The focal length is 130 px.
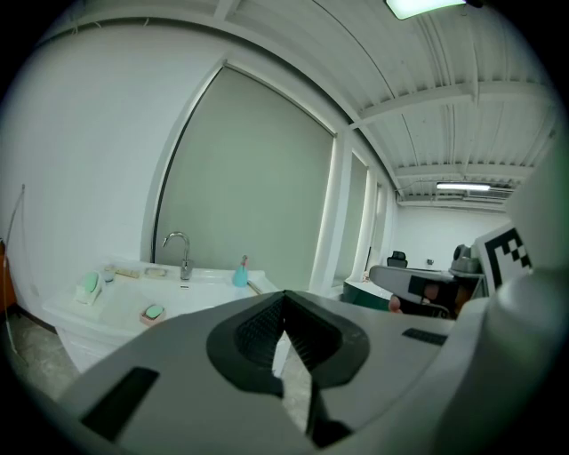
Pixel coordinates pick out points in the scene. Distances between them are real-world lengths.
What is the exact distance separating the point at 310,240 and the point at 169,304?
51.63 inches

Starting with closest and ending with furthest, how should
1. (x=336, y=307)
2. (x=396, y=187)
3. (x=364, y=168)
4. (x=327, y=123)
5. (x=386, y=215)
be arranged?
(x=336, y=307), (x=327, y=123), (x=364, y=168), (x=386, y=215), (x=396, y=187)

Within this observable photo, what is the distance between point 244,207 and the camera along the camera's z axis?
0.998 m

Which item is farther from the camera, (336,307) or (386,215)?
(386,215)

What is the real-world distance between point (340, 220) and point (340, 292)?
98.8 centimetres

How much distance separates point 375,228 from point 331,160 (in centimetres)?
188.3

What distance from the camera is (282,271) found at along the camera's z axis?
4.176 ft

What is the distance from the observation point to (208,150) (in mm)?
789

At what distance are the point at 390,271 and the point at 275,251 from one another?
1.108 metres

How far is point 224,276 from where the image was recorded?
0.744 m

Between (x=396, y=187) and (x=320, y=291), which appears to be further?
(x=396, y=187)

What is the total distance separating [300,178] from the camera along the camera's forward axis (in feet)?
4.202

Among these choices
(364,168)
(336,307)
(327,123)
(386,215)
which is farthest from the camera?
(386,215)

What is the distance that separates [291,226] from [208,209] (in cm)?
73.4

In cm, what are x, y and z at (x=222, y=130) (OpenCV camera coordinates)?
(-45.9, -72.0, 81.5)

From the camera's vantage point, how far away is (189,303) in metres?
0.546

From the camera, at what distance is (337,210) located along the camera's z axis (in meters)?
1.413

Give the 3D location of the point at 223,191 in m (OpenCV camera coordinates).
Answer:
(-0.436, -0.255, 0.892)

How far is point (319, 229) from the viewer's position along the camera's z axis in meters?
1.518

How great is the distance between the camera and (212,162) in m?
0.820

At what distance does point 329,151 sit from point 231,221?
1424 millimetres

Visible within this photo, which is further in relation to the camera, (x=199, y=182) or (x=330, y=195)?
(x=330, y=195)

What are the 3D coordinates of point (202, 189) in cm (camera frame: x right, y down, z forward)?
(-55.7, -25.4, 80.7)
